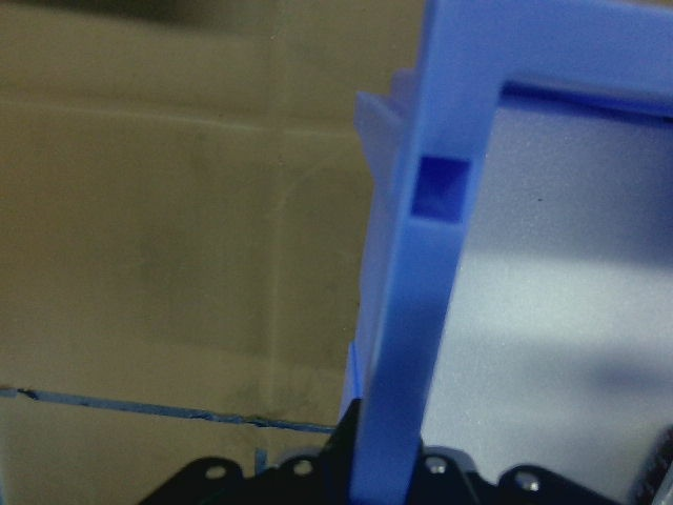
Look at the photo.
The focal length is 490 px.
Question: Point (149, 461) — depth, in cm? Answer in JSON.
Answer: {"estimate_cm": 41}

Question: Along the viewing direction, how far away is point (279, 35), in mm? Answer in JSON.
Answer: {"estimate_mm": 295}

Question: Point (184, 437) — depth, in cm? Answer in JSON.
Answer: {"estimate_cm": 40}

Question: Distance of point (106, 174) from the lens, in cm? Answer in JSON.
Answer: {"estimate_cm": 33}

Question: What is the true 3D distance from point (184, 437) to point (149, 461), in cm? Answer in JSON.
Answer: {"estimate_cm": 4}

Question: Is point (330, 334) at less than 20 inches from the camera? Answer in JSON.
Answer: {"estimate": true}

